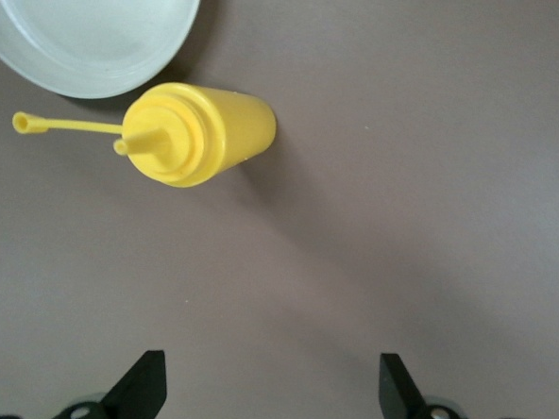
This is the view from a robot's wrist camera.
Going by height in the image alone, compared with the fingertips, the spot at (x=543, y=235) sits higher.
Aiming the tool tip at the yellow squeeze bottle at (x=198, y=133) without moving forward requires 3.2 cm to the left and 10.0 cm up.
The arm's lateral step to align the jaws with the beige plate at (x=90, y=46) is 15.5 cm to the left.
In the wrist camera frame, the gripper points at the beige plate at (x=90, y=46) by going up.
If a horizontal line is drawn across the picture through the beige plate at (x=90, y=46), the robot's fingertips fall below it.
